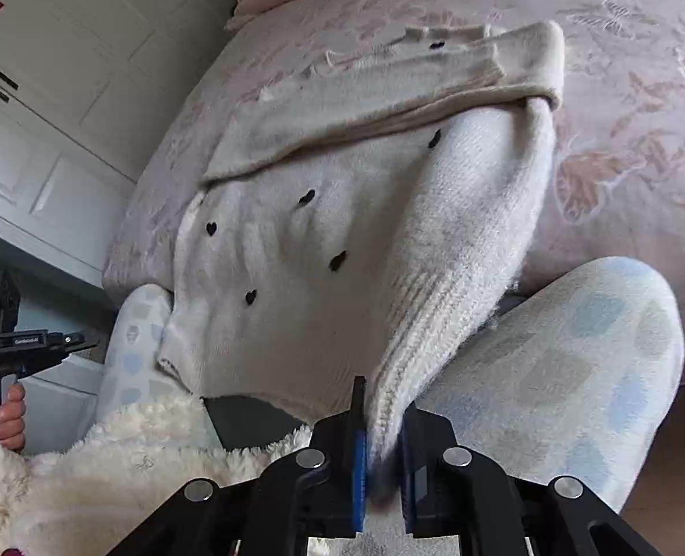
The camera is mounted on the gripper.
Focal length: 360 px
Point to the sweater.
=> (320, 223)
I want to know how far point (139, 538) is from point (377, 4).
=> 845 mm
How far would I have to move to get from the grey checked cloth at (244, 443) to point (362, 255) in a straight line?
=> I don't see the grey checked cloth anywhere in the frame.
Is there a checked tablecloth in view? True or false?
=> False
